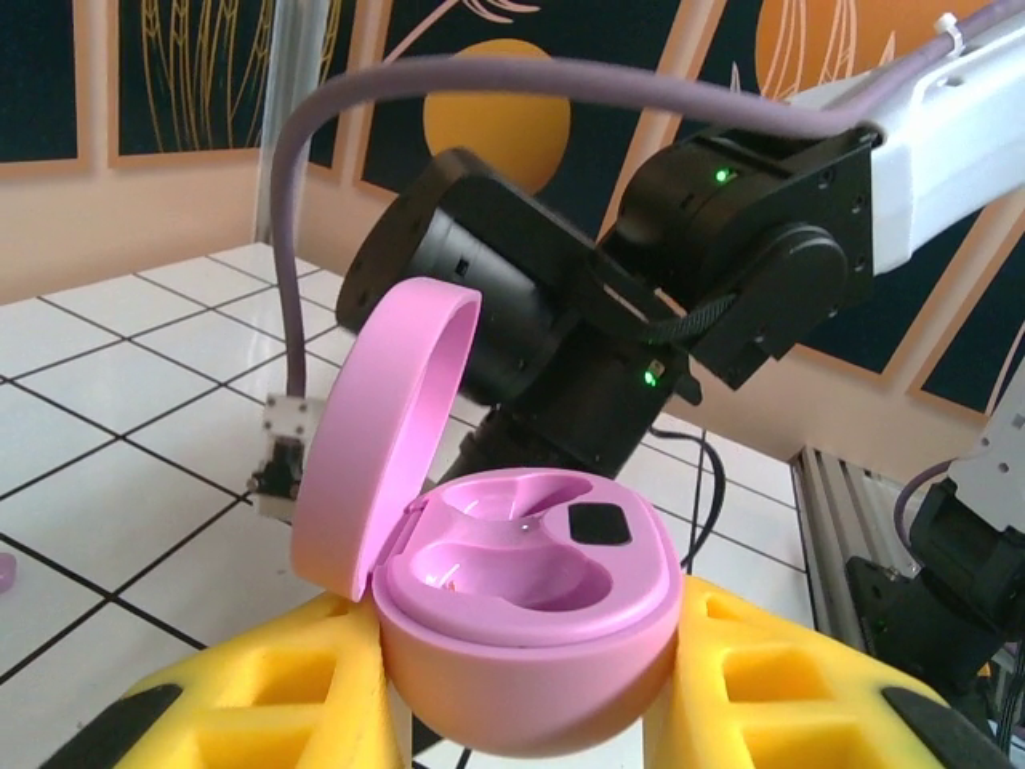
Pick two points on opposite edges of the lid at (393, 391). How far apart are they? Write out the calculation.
Physical span: about 3.9 cm
Opposite edges: (323, 587), (433, 280)
Span in pixels = sqrt((433 - 323)^2 + (587 - 280)^2) = 326 px
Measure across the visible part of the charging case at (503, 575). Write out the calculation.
Physical span: about 5.1 cm
Opposite edges: (340, 375), (626, 726)
Span in pixels = sqrt((626 - 340)^2 + (726 - 375)^2) = 453 px
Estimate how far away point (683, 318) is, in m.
0.199
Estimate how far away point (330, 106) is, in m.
0.156
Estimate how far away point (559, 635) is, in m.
0.065
